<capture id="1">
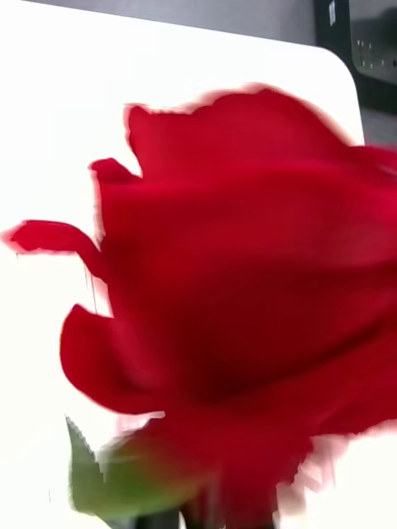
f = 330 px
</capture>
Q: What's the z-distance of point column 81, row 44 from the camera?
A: Approximately 0.276 m.
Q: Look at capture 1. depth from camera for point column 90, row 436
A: Approximately 0.250 m.
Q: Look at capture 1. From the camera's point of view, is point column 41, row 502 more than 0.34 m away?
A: Nope.
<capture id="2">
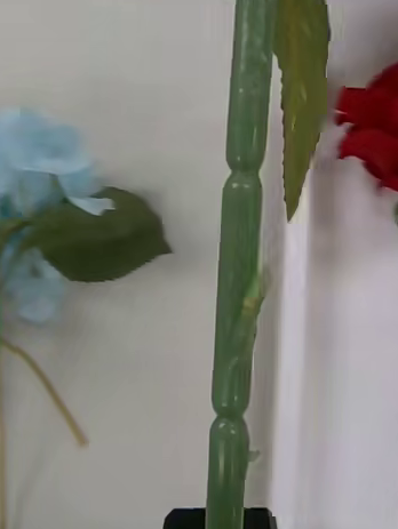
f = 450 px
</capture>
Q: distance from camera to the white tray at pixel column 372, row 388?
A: Approximately 0.244 m.
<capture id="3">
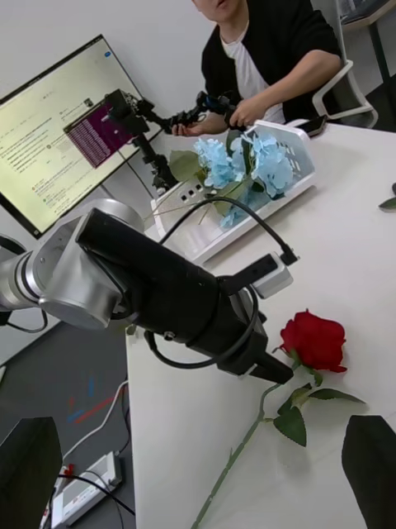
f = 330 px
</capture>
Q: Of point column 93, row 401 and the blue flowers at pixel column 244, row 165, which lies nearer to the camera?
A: The blue flowers at pixel column 244, row 165.
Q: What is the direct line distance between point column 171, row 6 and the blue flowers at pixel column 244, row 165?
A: Approximately 1.989 m.
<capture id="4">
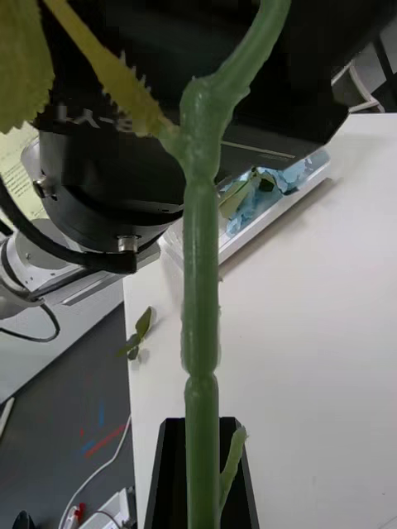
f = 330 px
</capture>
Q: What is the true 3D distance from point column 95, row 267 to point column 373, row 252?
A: Approximately 0.403 m.
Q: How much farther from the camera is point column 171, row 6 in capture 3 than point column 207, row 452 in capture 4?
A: 2.005 m.
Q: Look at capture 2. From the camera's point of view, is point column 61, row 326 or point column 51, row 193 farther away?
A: Point column 61, row 326.
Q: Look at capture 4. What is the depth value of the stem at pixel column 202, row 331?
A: Approximately 0.066 m.
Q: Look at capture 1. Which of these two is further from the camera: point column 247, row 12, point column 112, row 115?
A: Point column 247, row 12.
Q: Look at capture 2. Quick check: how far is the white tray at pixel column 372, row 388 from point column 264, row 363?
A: Approximately 0.064 m.
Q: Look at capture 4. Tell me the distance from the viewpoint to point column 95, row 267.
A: Approximately 0.157 m.
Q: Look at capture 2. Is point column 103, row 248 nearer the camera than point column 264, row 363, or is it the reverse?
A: Point column 264, row 363.
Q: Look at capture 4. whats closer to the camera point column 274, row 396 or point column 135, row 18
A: Point column 135, row 18.
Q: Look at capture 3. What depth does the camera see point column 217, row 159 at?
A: Approximately 0.788 m.
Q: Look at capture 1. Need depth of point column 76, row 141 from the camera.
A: Approximately 0.269 m.
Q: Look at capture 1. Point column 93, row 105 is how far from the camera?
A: Approximately 0.276 m.
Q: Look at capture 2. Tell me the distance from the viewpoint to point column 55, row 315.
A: Approximately 0.332 m.
